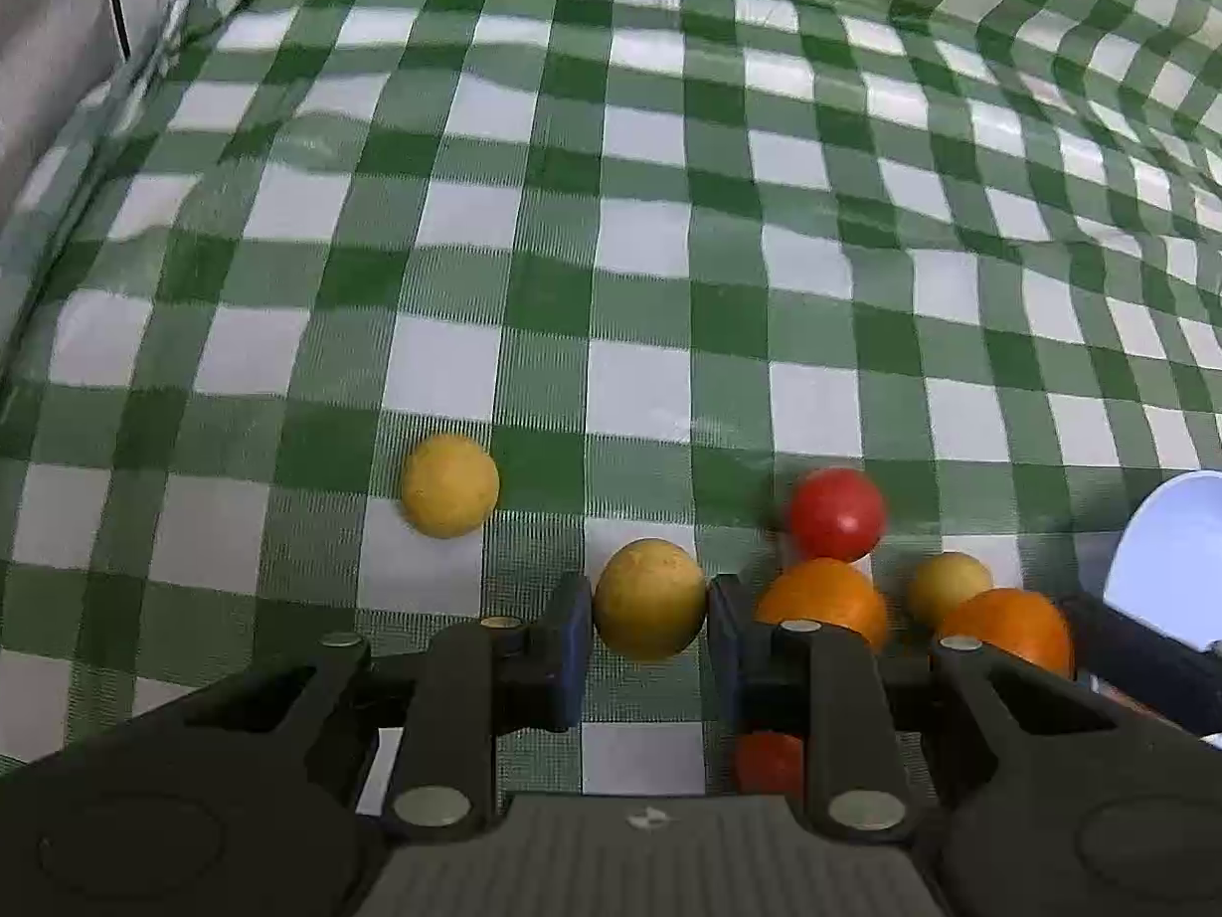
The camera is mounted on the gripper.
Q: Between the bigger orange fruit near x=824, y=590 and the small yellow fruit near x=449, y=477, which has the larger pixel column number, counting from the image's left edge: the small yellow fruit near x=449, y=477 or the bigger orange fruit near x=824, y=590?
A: The bigger orange fruit.
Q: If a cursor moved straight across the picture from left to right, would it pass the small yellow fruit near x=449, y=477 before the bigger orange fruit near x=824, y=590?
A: Yes.
